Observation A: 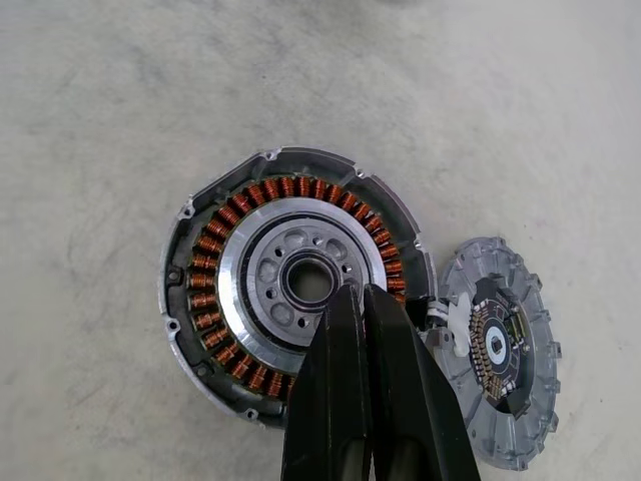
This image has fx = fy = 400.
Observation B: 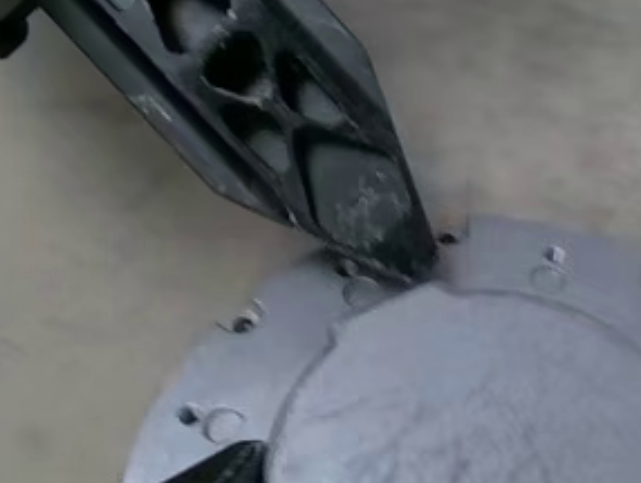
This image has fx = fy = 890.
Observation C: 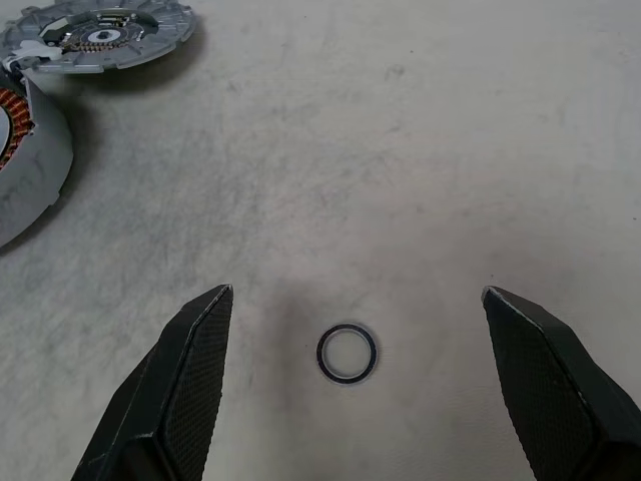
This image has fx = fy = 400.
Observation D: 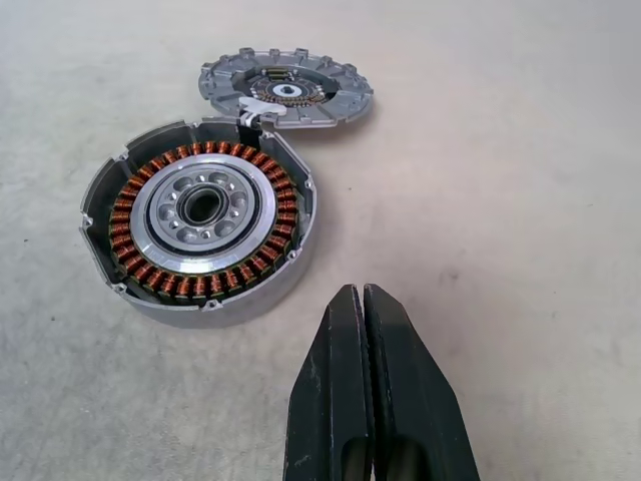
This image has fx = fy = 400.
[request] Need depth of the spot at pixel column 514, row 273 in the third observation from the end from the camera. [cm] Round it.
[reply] 12
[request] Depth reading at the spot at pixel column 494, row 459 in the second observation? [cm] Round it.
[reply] 10
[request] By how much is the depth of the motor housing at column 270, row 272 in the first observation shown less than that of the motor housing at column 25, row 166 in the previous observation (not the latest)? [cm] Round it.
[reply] 3
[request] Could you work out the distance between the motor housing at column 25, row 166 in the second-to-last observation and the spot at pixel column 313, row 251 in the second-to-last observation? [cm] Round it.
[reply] 11
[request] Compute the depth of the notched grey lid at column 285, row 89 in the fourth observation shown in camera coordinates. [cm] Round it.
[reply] 21
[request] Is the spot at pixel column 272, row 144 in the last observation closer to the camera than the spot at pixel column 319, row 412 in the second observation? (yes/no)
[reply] no
